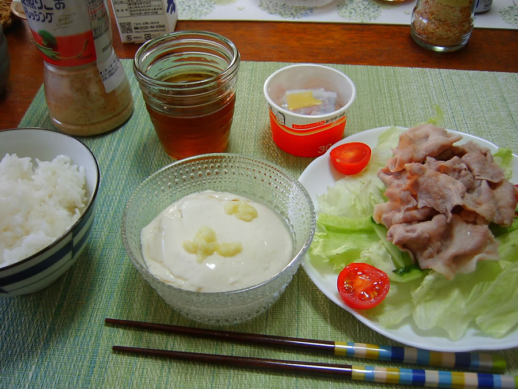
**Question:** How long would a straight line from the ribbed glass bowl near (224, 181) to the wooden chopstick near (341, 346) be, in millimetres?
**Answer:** Around 136 mm

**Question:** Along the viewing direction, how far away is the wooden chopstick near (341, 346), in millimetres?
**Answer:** Around 323 mm

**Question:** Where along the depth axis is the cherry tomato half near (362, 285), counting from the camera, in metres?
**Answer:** Around 0.333 m

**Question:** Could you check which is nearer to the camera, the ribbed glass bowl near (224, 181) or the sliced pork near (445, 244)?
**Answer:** The sliced pork

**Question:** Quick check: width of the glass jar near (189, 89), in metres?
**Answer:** Around 0.068 m

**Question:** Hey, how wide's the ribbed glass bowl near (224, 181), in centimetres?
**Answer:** Around 12.2 cm

